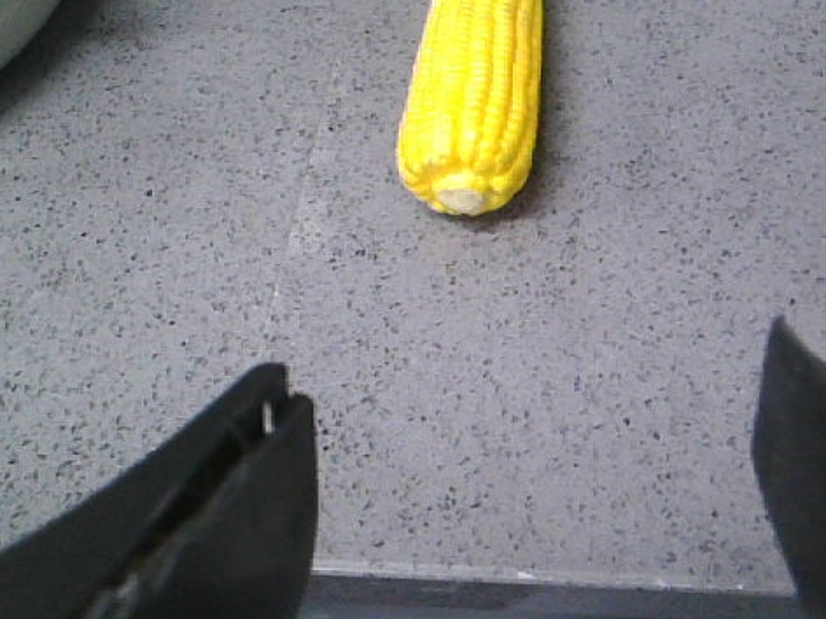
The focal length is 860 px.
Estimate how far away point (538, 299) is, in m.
0.310
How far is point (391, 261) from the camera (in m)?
0.324
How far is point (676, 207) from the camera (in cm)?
33.3
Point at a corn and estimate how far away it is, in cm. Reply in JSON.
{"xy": [469, 123], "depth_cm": 30.5}
